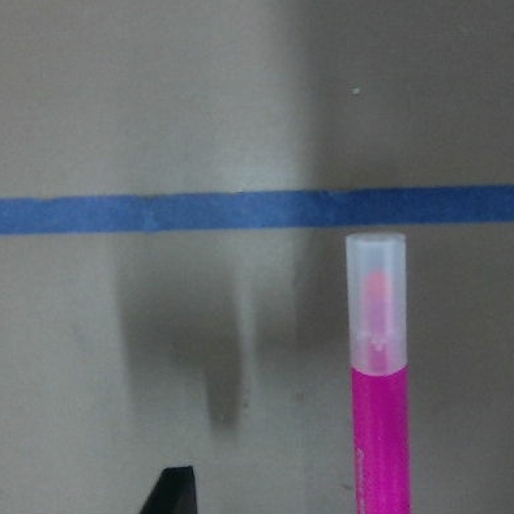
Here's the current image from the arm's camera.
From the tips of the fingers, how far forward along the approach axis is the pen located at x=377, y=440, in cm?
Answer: 0.7 centimeters
